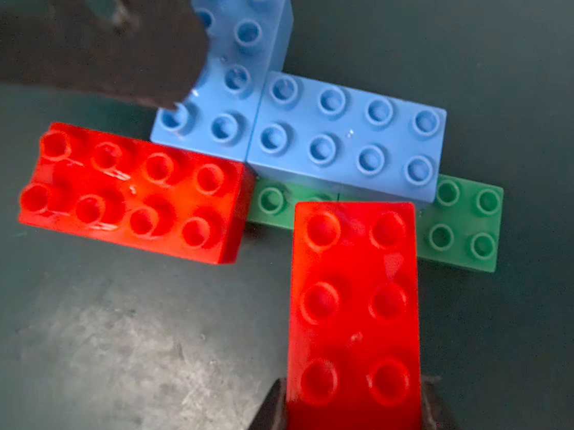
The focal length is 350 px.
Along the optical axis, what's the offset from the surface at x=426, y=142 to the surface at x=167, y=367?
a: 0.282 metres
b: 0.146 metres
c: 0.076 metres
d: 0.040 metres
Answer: d
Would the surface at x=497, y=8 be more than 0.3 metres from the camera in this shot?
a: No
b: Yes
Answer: a
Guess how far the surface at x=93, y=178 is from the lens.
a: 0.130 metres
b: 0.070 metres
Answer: a
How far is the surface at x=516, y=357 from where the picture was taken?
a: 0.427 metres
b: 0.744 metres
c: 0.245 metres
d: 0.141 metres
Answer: d
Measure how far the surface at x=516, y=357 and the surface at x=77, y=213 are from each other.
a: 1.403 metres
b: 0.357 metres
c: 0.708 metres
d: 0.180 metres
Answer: d
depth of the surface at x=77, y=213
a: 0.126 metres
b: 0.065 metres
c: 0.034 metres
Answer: a
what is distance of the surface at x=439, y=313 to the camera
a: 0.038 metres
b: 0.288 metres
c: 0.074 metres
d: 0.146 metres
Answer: d
